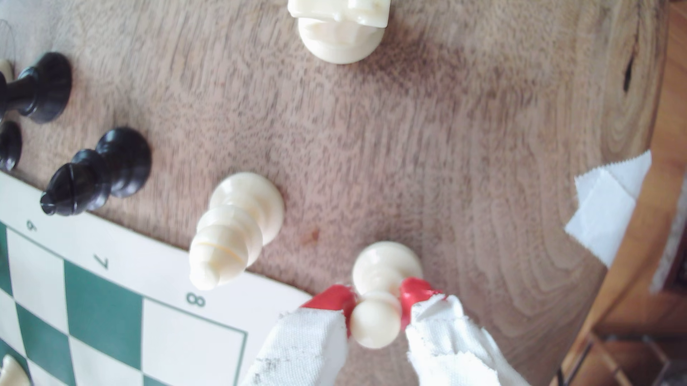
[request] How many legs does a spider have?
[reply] Eight legs
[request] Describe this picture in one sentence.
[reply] A gripper with red fingertips reaches over a wooden table where cream and black game pieces sit beside a green and white checkered board.
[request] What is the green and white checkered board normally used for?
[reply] It is used for playing chess.
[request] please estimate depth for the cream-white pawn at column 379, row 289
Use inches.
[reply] about 4.2 in
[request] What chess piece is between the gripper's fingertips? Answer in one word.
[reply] Pawn
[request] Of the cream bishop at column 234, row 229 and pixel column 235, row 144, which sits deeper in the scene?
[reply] pixel column 235, row 144
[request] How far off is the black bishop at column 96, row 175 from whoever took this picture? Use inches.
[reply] about 3.5 in
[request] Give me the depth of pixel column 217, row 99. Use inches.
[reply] about 4.3 in
